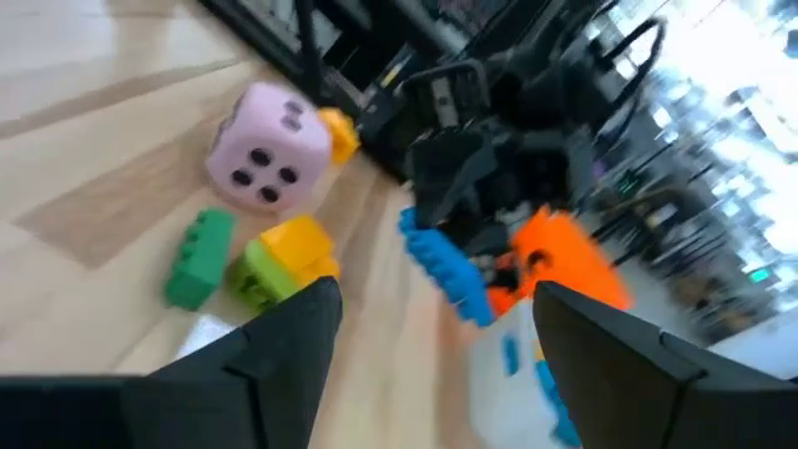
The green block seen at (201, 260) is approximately 1.1 in in width.
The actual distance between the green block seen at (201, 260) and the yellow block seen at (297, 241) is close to 3.2 in.
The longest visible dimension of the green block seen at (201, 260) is 2.7 in.
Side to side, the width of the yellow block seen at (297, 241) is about 1.5 in.
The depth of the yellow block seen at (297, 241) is 12.3 in.
